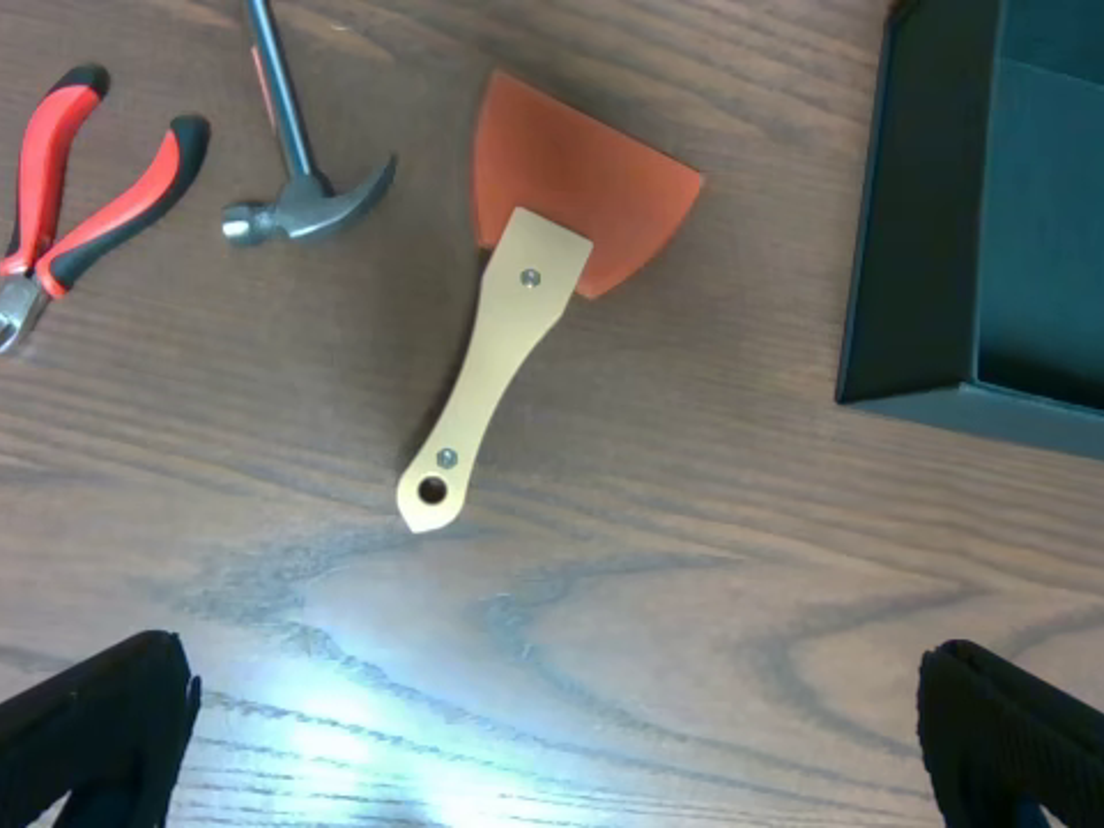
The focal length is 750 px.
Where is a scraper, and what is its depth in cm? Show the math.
Location: (509, 325)
Opposite edges: (403, 518), (601, 123)
Size in pixels = √((601 - 403)² + (518 - 123)²) = 442 px
Physical size ≈ 17.6 cm
Distance = focal length · physical size / size in pixels = 750 · 17.6 / 442 = 29.9 cm
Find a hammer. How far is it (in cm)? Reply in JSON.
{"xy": [302, 171], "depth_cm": 28.3}
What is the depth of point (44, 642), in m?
0.262
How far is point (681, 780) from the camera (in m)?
0.293
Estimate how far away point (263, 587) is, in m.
0.275
